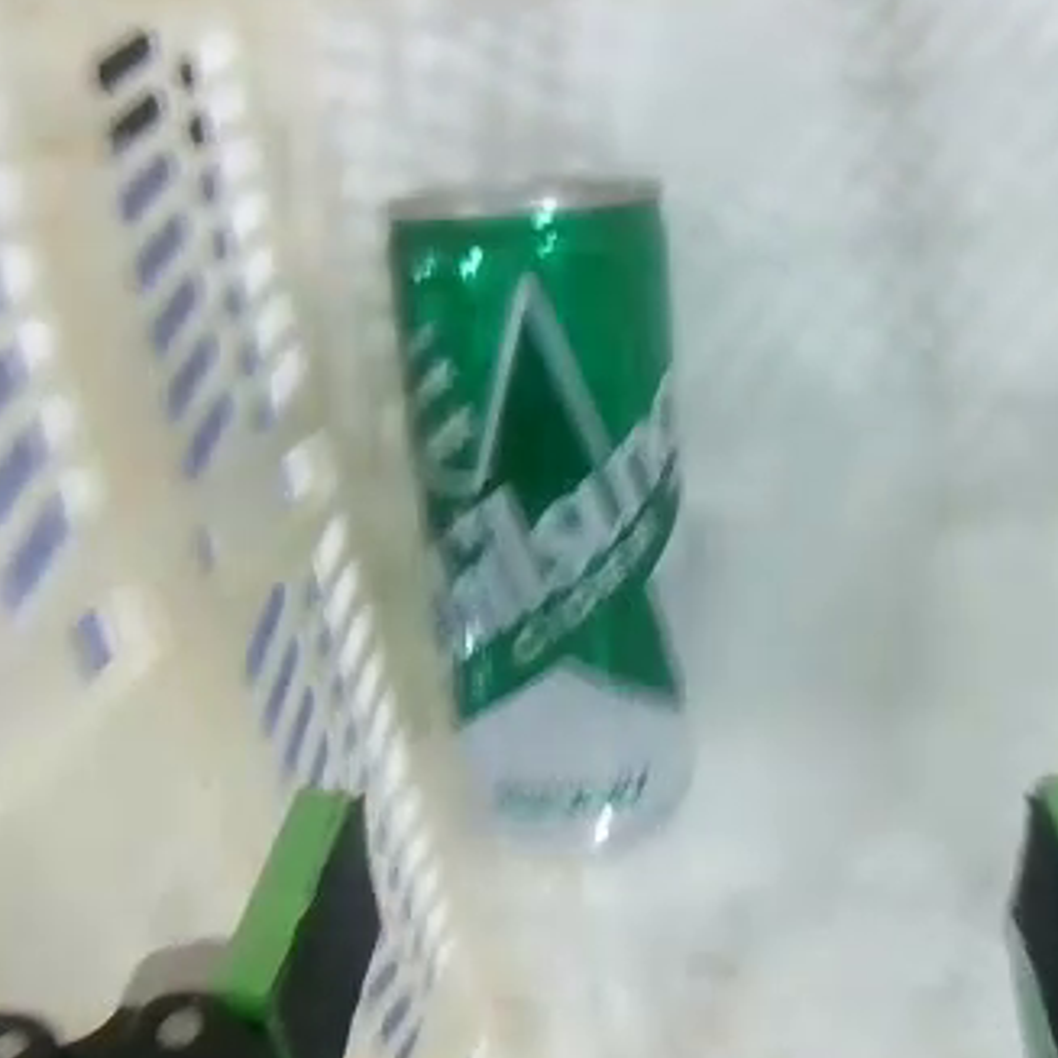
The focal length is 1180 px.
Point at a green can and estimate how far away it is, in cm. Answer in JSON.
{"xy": [545, 499], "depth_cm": 20.4}
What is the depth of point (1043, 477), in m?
0.24
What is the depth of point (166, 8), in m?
0.19
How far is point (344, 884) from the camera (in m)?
0.13
